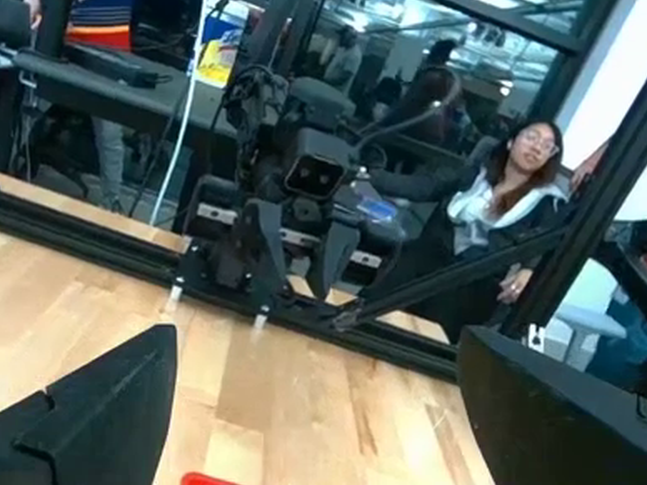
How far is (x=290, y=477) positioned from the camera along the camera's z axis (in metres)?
0.448

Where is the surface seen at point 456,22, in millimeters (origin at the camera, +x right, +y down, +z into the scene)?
(867, -1469, 3763)

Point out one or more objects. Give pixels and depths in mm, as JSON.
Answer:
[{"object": "table", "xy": [282, 399], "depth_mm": 544}]

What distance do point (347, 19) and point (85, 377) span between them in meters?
3.921

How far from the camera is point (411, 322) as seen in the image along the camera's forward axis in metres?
0.845

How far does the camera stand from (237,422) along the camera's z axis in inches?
18.98

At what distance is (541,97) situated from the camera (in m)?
3.906

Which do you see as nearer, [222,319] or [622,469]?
[622,469]

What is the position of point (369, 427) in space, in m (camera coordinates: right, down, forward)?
(0.045, 0.192, 0.564)

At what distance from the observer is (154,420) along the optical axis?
0.288 feet

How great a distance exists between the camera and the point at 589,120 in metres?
3.533

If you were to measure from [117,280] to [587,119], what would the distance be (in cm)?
354.4

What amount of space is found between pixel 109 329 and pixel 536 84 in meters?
3.909

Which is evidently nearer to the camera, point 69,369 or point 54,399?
point 54,399

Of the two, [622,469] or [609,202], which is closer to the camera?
[622,469]

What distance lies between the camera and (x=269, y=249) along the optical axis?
426 mm

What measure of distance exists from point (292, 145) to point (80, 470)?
420 millimetres

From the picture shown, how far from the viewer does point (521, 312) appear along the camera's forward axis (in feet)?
2.310
